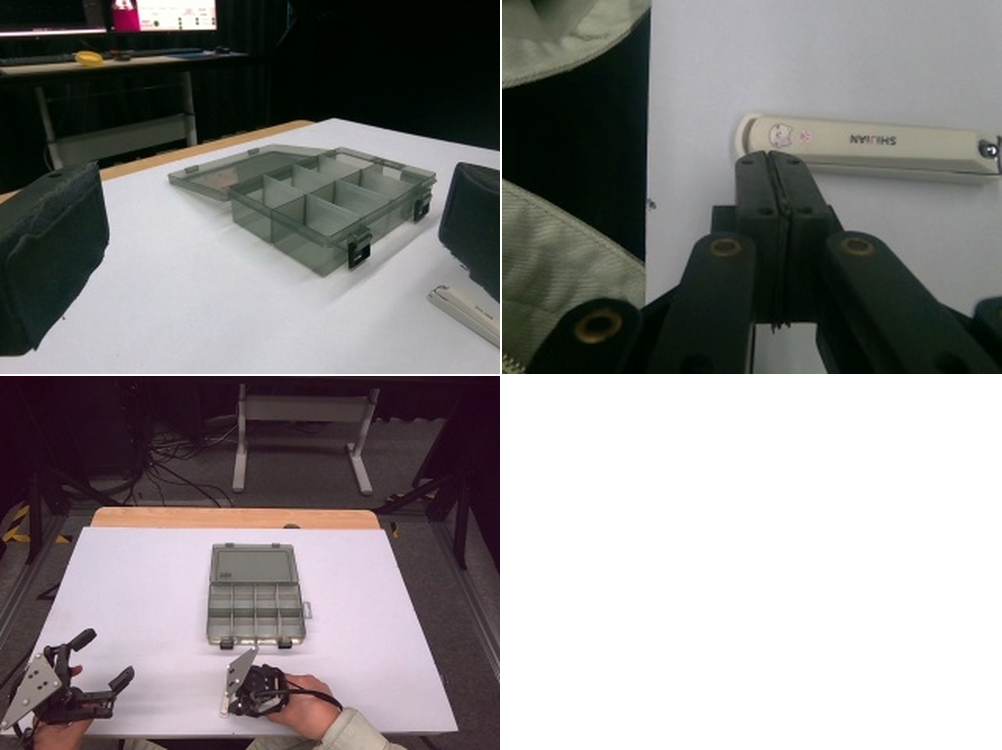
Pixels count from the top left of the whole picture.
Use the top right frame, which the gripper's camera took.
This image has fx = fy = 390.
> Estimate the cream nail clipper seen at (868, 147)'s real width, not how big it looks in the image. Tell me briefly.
Around 15 millimeters, I'd say.
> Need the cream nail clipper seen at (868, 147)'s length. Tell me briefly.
Roughly 73 millimeters.
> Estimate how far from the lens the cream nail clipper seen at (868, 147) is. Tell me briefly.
Close to 112 millimeters.
